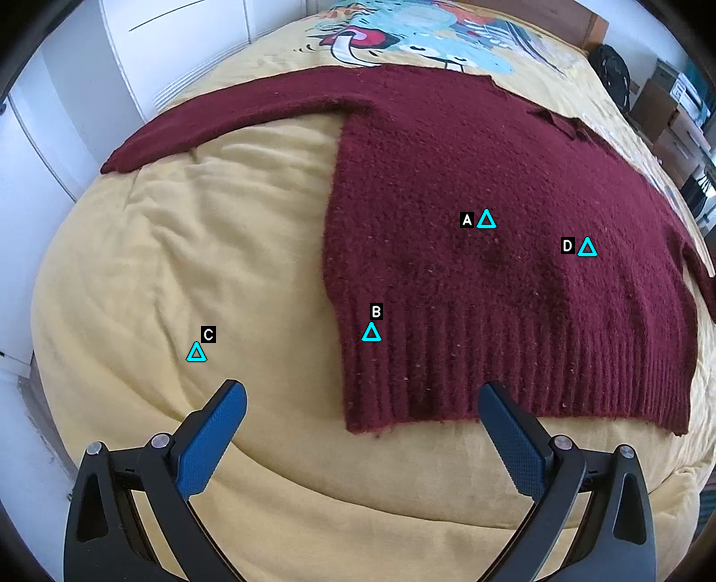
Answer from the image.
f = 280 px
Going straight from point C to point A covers twenty-three centimetres.
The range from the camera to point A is nineteen centimetres.
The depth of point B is sixteen centimetres.
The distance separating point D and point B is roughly twenty-one centimetres.
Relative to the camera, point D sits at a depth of eighteen centimetres.
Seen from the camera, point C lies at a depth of sixteen centimetres.
